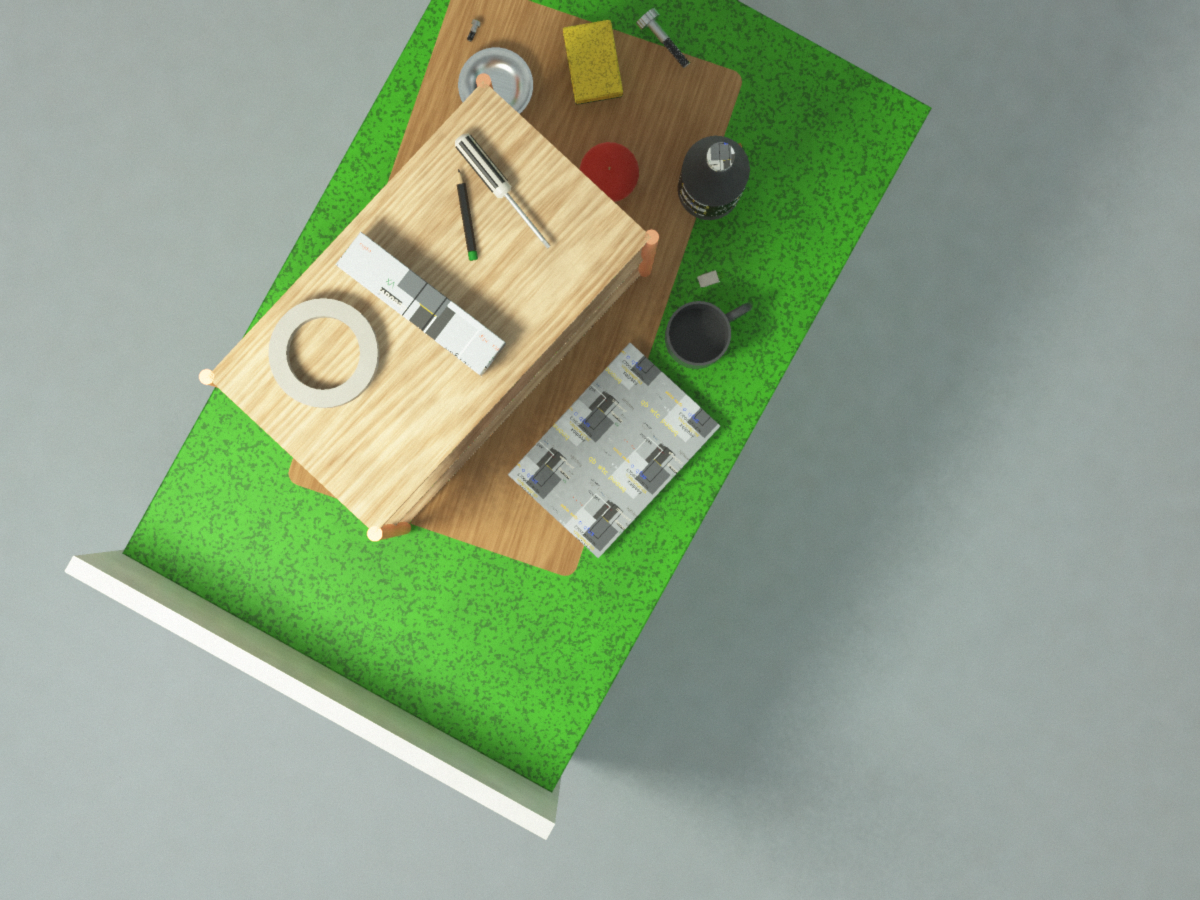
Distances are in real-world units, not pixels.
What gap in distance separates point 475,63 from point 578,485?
20.43 inches

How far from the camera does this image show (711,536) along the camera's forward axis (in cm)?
374.2

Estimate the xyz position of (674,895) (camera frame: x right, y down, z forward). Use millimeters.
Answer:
(108, 648, 3733)

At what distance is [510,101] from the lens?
3074mm

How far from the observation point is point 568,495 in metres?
3.045

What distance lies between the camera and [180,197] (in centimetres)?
375.0

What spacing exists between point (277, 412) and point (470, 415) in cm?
20.0

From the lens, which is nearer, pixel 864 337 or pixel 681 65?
pixel 681 65

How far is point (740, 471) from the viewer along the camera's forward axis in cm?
374.3

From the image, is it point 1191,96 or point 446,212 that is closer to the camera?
point 446,212

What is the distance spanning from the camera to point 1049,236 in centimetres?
374.8

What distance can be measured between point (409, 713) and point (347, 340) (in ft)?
1.933

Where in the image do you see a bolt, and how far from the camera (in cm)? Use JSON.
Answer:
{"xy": [662, 35], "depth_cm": 305.9}

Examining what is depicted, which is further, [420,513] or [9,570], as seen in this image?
[9,570]

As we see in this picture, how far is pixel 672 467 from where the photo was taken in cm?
304.5

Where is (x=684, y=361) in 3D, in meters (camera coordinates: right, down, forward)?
(0.098, -0.103, 2.992)

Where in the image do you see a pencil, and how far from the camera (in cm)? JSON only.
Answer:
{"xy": [466, 218], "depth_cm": 265.9}

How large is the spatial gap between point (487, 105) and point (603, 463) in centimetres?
54.4

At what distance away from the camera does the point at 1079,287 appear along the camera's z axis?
374.7 cm
